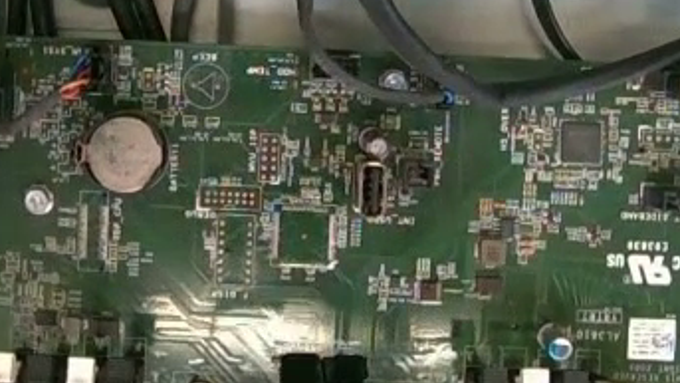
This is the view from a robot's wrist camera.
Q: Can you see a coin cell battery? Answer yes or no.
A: yes
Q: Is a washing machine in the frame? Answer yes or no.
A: no
